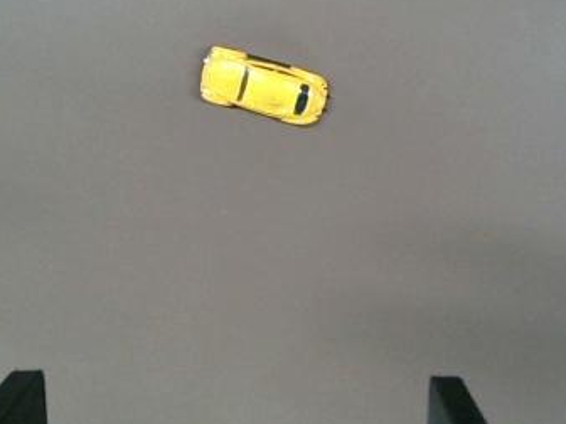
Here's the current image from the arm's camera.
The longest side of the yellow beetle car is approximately 10.5 centimeters.
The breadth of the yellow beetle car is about 4.4 centimeters.
